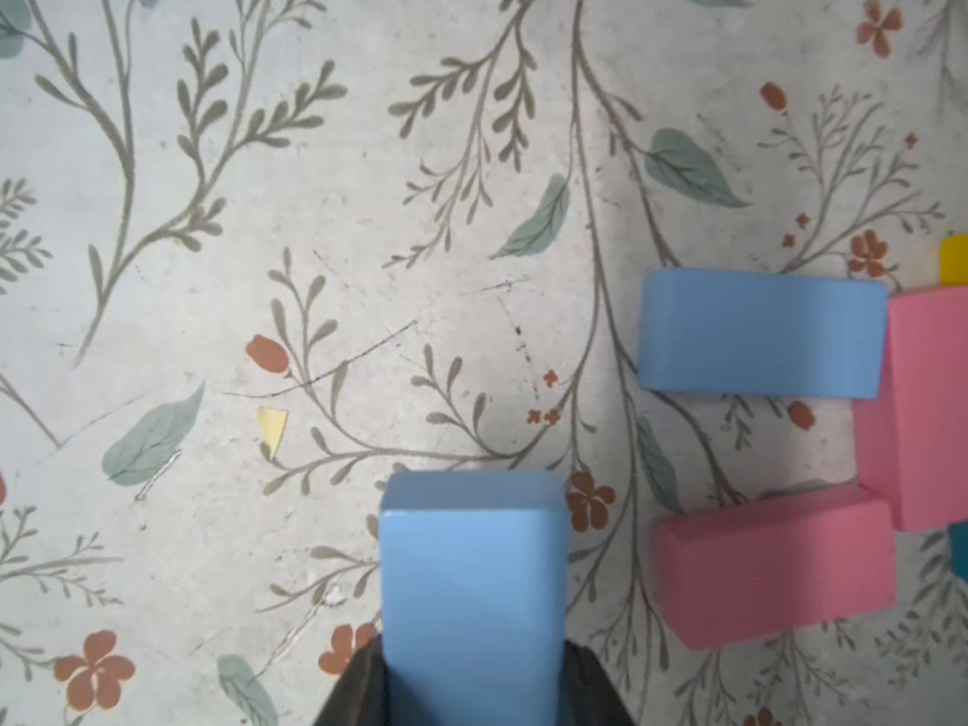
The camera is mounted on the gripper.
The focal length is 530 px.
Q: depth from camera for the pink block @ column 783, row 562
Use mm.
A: approximately 140 mm
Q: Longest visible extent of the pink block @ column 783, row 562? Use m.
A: approximately 0.064 m
